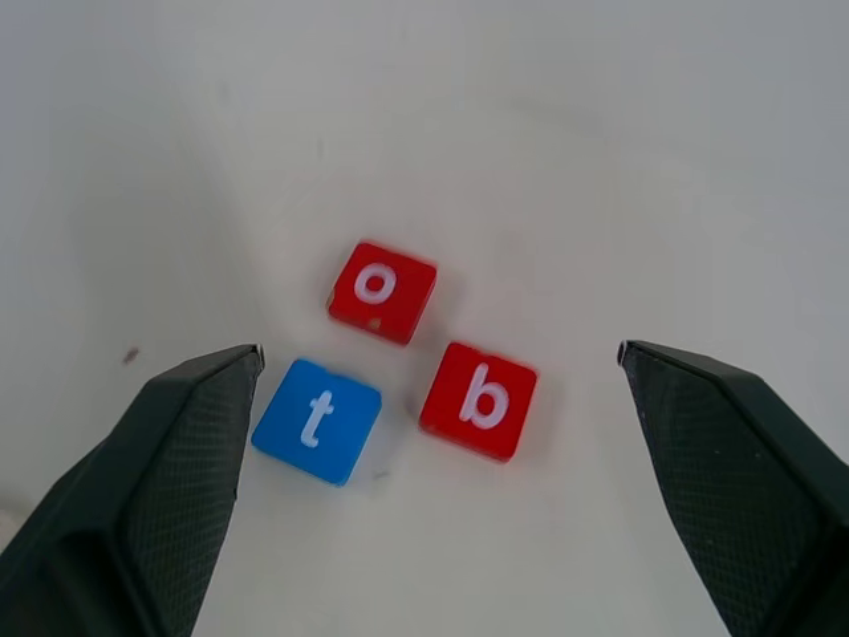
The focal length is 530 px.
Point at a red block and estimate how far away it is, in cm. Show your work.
Pixel: (479, 398)
Endpoints: (434, 383), (524, 418)
Span in pixels = √((524 - 434)² + (418 - 383)²) = 97 px
Actual span ≈ 3.1 cm
Distance from the camera = focal length · actual span / span in pixels = 530 · 3.1 / 97 = 16.9 cm
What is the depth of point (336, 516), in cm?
16.5
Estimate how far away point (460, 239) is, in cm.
20.8
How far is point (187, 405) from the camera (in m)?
0.07
